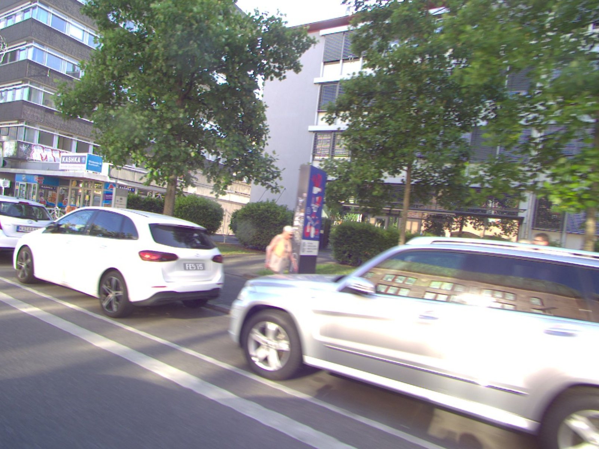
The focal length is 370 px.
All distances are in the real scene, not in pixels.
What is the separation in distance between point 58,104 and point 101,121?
236cm

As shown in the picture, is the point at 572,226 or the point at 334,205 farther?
the point at 572,226

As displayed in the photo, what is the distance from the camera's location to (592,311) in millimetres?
2759

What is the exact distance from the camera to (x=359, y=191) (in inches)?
507

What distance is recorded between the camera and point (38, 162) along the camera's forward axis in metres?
27.1

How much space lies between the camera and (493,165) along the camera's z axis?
9.02m

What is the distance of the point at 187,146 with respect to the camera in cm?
1340

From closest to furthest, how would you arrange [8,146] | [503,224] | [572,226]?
[503,224]
[572,226]
[8,146]

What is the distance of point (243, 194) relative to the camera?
34.5 metres

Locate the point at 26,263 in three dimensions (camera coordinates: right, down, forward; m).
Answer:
(-4.97, 0.68, 6.56)

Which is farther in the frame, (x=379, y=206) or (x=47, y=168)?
(x=47, y=168)

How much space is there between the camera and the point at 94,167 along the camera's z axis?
22.0 meters

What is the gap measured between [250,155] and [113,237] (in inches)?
321

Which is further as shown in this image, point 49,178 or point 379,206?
point 49,178

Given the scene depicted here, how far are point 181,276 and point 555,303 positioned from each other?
4507 mm

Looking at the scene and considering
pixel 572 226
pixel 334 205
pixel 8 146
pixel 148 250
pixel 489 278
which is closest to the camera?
pixel 489 278

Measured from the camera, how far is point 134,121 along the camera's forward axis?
10362 mm

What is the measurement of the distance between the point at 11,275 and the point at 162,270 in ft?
13.4

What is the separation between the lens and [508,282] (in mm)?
3218

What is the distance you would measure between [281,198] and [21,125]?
2104cm

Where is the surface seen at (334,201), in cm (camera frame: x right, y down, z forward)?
(117, -73, 1244)

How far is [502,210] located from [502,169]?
997cm

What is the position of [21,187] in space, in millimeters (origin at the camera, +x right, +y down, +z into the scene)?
(-19829, -2548, 25804)
